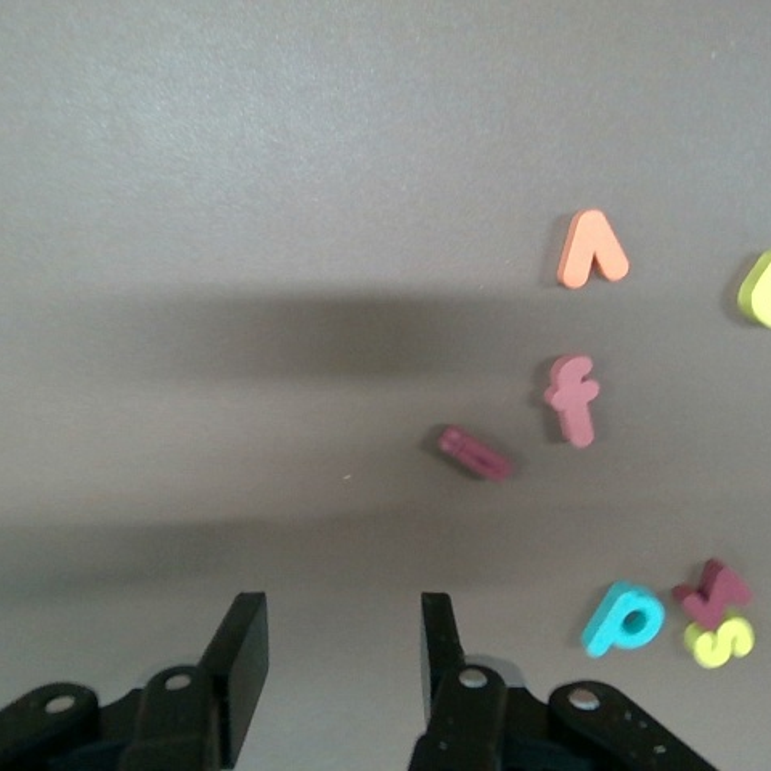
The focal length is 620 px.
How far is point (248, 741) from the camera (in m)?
0.25
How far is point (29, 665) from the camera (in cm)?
23.0
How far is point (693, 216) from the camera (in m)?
0.21
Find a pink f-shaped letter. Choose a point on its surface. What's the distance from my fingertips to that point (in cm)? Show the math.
Where the fingertips would meet: at (341, 627), depth ≈ 16.4 cm
Pink f-shaped letter: at (571, 394), depth ≈ 21.6 cm
Ahead = object depth - fingertip depth = 21.6 - 16.4 = 5.2 cm
Right of the fingertips ≈ 7.6 cm
Down from the fingertips ≈ -6.2 cm
Distance = √(ahead² + right² + down²) = √(5.2² + 7.6² + (-6.2)²) = 11.1 cm
